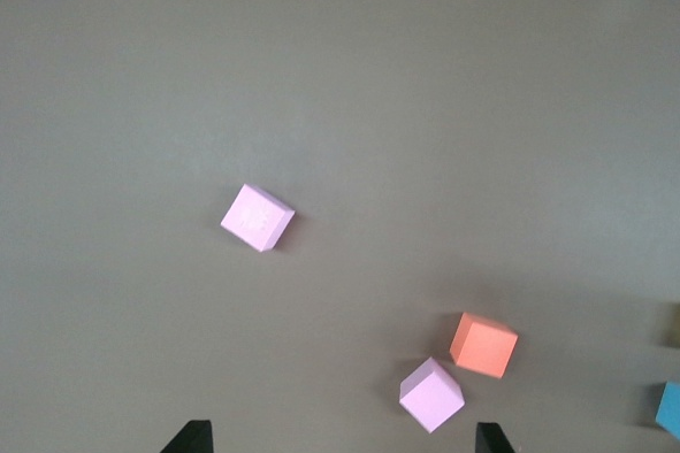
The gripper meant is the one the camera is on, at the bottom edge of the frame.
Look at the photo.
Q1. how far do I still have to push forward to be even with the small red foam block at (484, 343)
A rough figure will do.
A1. 40 centimetres

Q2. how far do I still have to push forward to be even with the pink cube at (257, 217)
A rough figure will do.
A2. 41 centimetres

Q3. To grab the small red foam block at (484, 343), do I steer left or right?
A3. right

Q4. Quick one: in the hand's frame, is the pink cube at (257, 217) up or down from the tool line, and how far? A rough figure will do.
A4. 10 centimetres up

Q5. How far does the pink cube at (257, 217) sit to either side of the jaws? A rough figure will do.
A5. 13 centimetres to the left

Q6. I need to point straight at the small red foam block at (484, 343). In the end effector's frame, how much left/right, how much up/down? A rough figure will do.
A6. 15 centimetres to the right and 5 centimetres down

